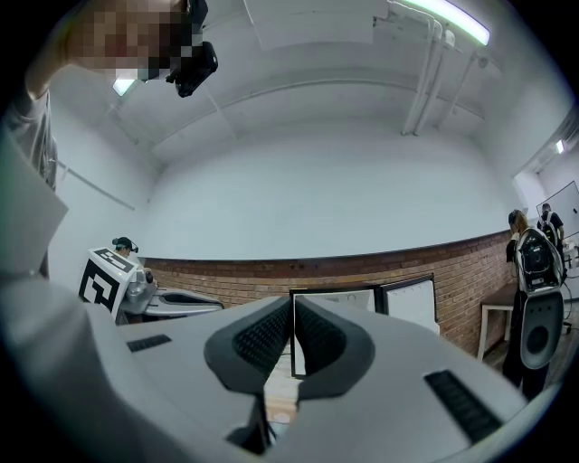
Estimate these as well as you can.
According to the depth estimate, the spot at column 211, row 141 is 1.63 meters from the camera.
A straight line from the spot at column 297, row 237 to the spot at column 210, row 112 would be 1.90 meters long.
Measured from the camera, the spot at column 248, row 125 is 1.48 meters away.
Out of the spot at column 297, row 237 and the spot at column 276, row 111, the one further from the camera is the spot at column 276, row 111.
